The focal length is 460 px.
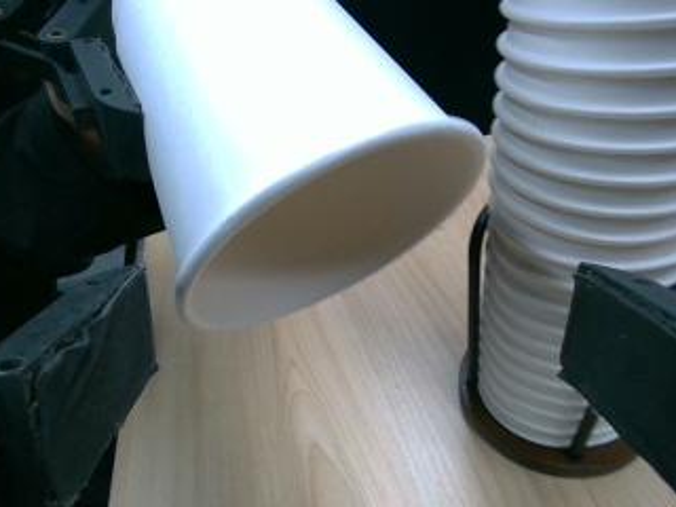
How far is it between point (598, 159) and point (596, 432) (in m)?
0.154

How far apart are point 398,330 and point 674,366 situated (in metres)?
0.290

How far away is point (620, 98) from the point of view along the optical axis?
0.478ft

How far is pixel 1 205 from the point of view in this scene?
0.261 meters

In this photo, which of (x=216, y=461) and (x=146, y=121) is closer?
(x=146, y=121)

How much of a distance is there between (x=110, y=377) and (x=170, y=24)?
80mm

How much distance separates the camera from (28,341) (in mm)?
63

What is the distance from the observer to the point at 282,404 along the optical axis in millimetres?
310

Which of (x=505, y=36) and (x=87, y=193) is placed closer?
(x=505, y=36)

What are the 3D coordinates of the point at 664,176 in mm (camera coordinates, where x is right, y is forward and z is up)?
(106, 153, 25)

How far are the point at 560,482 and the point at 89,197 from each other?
0.977 ft

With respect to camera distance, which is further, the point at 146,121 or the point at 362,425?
the point at 362,425

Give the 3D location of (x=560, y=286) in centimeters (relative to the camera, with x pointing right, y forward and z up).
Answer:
(9.0, 19.0, -1.3)

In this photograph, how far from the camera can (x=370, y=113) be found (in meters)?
0.085

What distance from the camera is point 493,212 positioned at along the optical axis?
8.29 inches

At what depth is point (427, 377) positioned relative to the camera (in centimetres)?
31.5

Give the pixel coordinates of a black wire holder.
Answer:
[537,451]

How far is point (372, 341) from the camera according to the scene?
0.347 metres
